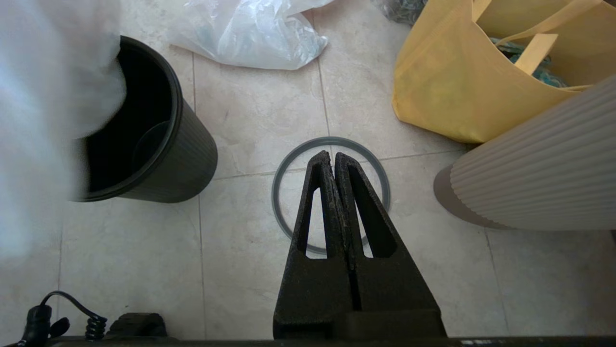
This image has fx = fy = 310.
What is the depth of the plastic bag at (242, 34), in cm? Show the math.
Actual size ≈ 34.4 cm
Endpoints: (169, 34), (318, 34)
Size in pixels = 318 - 169 = 149 px
Depth = focal length × actual size / size in pixels = 310 × 34.4 / 149 = 71.6 cm
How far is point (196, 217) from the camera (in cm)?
67.2
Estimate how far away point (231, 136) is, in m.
0.709
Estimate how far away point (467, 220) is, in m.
0.653
